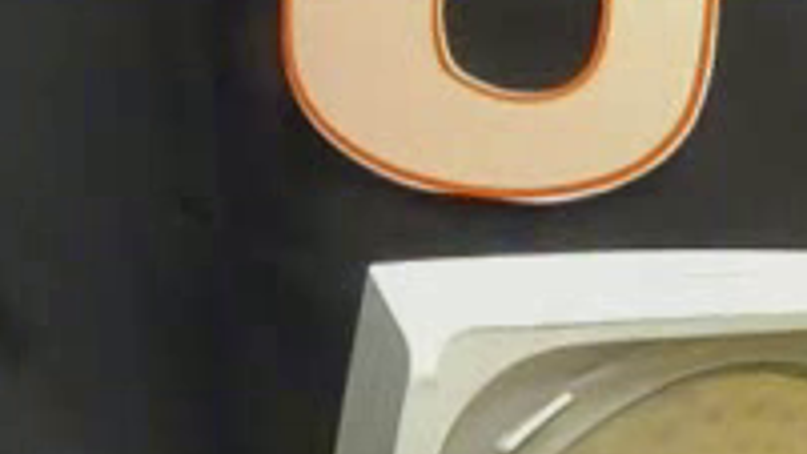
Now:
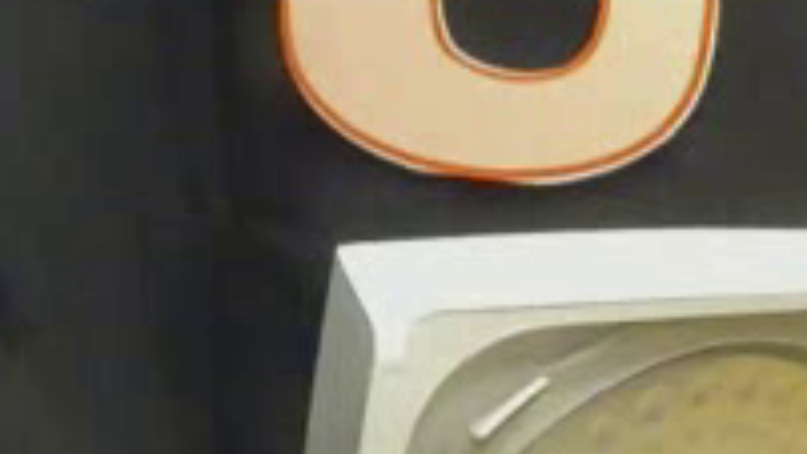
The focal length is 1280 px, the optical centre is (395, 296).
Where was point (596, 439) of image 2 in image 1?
out of view
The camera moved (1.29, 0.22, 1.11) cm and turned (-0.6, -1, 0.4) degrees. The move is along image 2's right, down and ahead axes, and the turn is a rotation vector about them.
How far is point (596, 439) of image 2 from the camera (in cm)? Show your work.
Match in image 1: out of view, so can't triangulate
Estimated depth ≈ 32.4 cm
